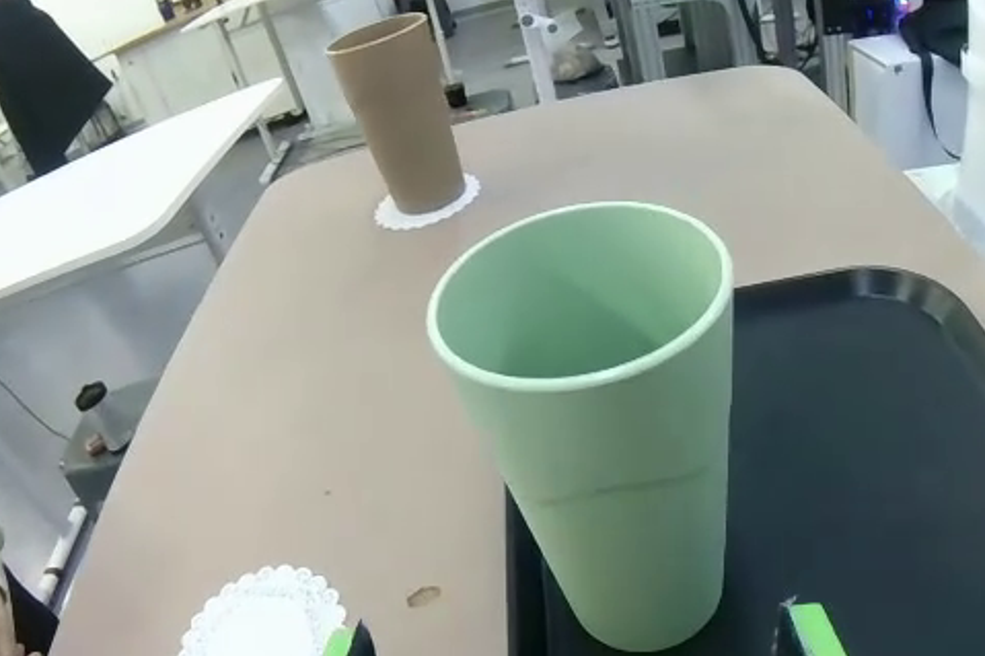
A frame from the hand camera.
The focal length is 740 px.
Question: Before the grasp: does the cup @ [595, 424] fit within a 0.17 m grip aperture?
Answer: yes

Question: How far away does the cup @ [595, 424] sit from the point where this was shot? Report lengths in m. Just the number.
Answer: 0.184

